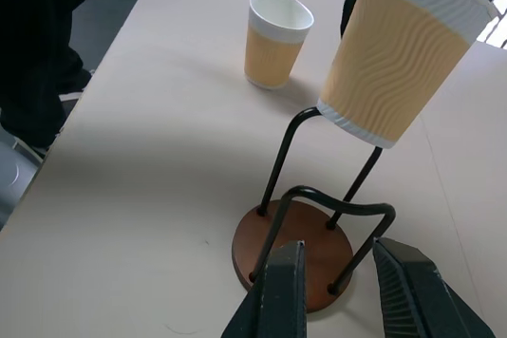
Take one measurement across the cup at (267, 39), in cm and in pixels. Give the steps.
Actual span ~ 5.8 cm
Endpoints: (246, 38), (302, 43)
Span in pixels = sqrt((302 - 246)**2 + (43 - 38)**2) = 56 px
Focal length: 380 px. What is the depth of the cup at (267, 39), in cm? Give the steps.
Depth = focal length * actual span / span in pixels = 380 * 5.8 / 56 = 39.4 cm
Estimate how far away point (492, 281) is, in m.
0.370
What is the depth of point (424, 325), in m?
0.066
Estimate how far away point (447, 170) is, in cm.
45.6
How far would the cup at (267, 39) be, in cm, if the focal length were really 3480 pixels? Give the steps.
Depth = focal length * actual span / span in pixels = 3480 * 5.8 / 56 = 360.4 cm
